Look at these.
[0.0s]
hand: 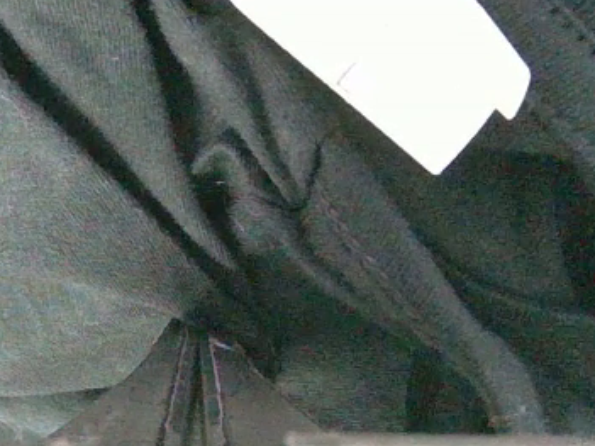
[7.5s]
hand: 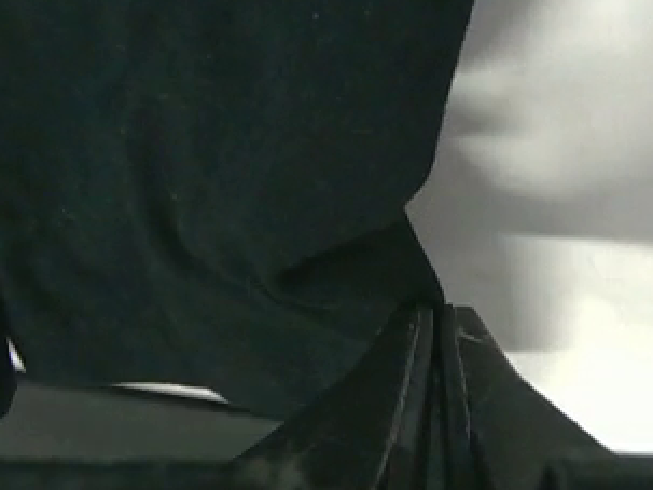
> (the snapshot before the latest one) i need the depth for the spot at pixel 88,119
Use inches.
4.0 inches
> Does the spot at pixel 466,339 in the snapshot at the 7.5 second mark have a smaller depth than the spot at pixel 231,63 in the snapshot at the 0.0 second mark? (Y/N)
N
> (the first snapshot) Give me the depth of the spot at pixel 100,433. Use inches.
3.1 inches
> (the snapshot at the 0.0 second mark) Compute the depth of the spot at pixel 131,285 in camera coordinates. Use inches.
4.6 inches
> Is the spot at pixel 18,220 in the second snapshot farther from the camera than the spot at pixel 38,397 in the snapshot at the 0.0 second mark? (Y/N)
Y
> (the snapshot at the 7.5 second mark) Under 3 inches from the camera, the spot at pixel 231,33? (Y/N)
N
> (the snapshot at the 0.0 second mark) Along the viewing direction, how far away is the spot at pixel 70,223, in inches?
4.4 inches
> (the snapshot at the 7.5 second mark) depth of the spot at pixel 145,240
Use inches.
7.8 inches
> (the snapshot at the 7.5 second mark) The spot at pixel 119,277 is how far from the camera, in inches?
8.6 inches
